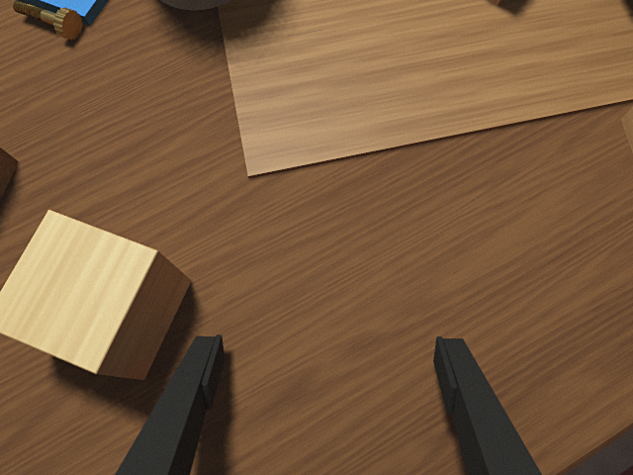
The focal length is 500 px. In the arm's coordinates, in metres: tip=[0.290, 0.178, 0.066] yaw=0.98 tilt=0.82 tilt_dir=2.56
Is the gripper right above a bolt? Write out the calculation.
Bolt: pixel (61, 20)
Where the gripper would land, going straight down: (328, 349)
Gap right in the image ≈ -0.109 m
Gap up in the image ≈ 0.129 m
Image right, in the arm's axes = (cos(yaw), sin(yaw)) = (cos(0.98), sin(0.98)) = (0.557, 0.830)
Image up, in the arm's axes = (-sin(yaw), cos(yaw)) = (-0.830, 0.557)
Move = gap right · image right + gap up · image up = -0.109 · (0.557, 0.830) + 0.129 · (-0.830, 0.557) = (-0.168, -0.019) m
Goal = tip + move = (0.290, 0.178) + (-0.168, -0.019) = (0.122, 0.159) m
Distance to move = √((-0.168)² + (-0.019)²) = 0.169 m
Lined up (within 0.02 m)? 0.169 ≥ 0.02, so no
